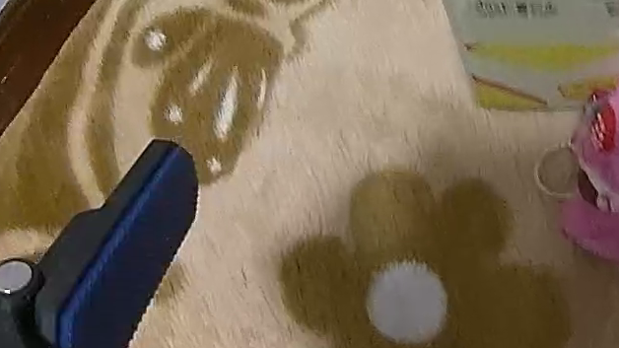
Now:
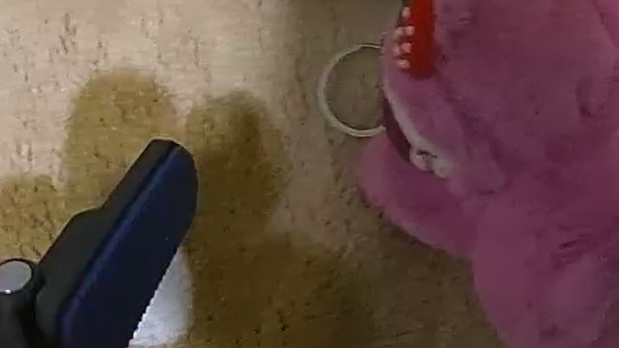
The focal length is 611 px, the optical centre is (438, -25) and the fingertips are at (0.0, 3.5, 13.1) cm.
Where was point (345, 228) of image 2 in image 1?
[553, 252]
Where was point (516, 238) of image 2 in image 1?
out of view
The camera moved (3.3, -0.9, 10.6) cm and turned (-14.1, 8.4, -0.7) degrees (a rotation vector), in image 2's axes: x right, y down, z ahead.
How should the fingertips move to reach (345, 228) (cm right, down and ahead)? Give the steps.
Same point in image 1: (553, 252)
Lens distortion: too large to triangulate
Depth ~ 14.4 cm
Right of the camera ~ -2.4 cm
Down from the camera ~ 6.4 cm
Offset = (right, down, depth) - fingertips = (-2.4, 6.4, 14.4) - (0.0, 3.5, 13.1) = (-2.4, 2.9, 1.3) cm
Would the fingertips close on that exact spot? no
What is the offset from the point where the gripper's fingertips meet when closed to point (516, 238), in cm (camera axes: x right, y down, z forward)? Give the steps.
Same point in image 1: out of view, so can't triangulate
Depth ~ 10.8 cm
Right of the camera ~ 1.5 cm
Down from the camera ~ 5.0 cm
Offset = (right, down, depth) - fingertips = (1.5, 5.0, 10.8) - (0.0, 3.5, 13.1) = (1.5, 1.5, -2.3) cm
Would the fingertips close on that exact spot? maybe
